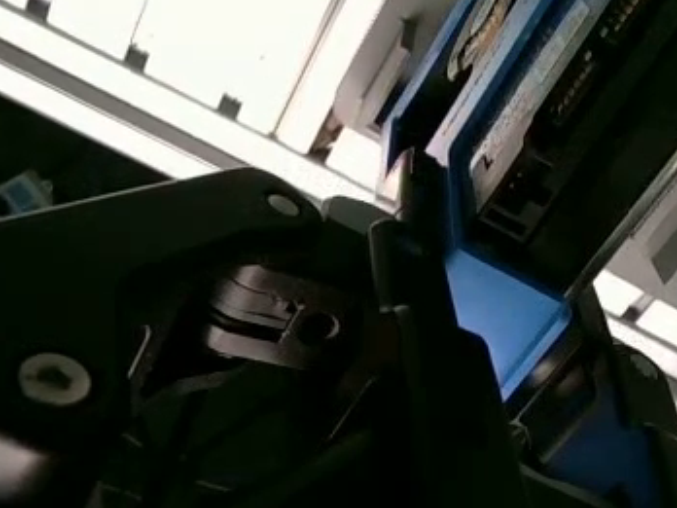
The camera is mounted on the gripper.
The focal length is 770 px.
Prompt: How much distance separates the camera from the surface at <639, 345> in cm?
Response: about 34.7cm

Prompt: How much distance separates the camera from the surface at <646, 106> in cm?
Response: about 11.7cm

Prompt: How much distance separates the camera from the surface at <504, 435> in cm?
Response: about 8.4cm

Prompt: How much distance separates the camera from the surface at <644, 435> in cm?
Response: about 10.0cm

Prompt: How much distance separates the camera from the surface at <360, 69> in cm?
Response: about 30.1cm

